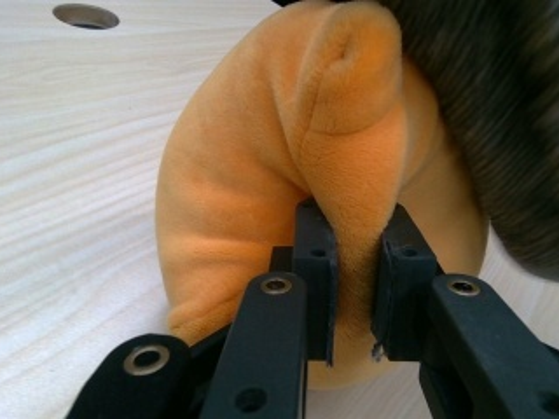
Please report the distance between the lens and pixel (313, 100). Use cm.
8 centimeters
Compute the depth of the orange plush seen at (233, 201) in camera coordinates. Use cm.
10 centimeters
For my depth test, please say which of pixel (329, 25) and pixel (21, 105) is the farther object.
pixel (21, 105)
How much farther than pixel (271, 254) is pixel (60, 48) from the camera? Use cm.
20 centimeters
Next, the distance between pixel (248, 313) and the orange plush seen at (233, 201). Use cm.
4 centimeters
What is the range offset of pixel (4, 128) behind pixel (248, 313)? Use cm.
16 centimeters
